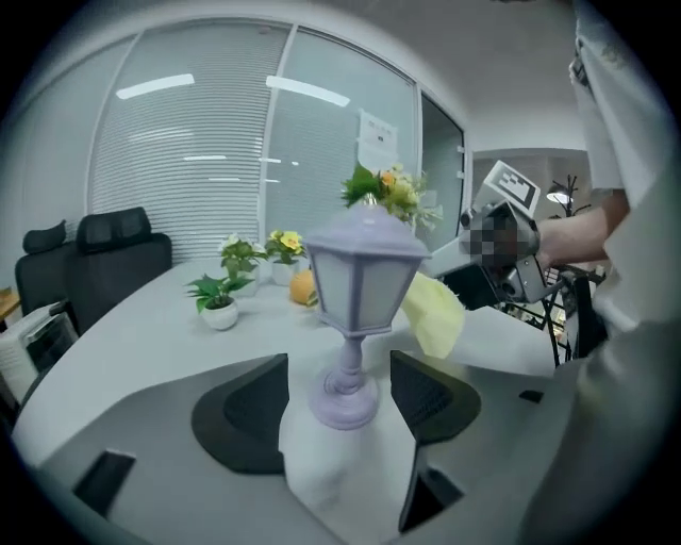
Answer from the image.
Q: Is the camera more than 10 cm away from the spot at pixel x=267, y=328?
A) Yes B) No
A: A
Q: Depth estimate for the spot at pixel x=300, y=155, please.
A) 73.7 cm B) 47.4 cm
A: A
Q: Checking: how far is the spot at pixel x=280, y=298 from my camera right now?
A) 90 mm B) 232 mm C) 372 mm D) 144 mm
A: C
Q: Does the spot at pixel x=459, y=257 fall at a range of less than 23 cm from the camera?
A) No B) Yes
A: B
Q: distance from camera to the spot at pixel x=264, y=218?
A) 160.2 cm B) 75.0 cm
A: B
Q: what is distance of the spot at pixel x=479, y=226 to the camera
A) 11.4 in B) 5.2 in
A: B
